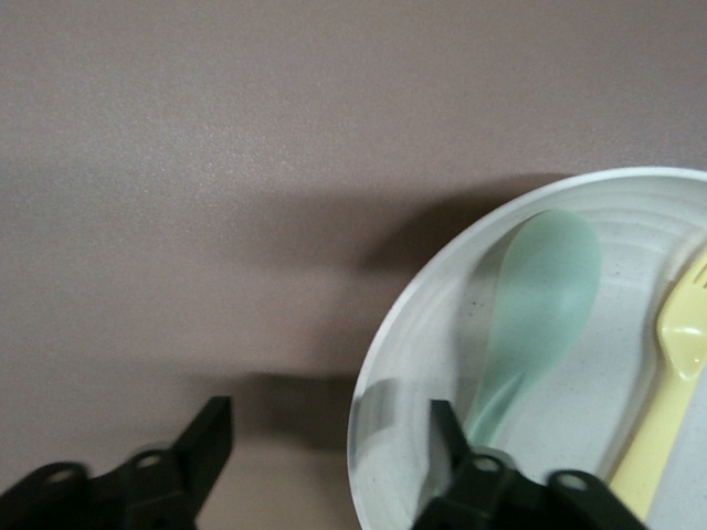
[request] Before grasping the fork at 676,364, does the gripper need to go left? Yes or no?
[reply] No
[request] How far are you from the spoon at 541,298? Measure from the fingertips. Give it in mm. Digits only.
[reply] 95
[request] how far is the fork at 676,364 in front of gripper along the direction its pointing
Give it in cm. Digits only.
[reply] 1.0
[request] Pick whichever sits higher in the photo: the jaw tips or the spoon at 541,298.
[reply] The spoon at 541,298
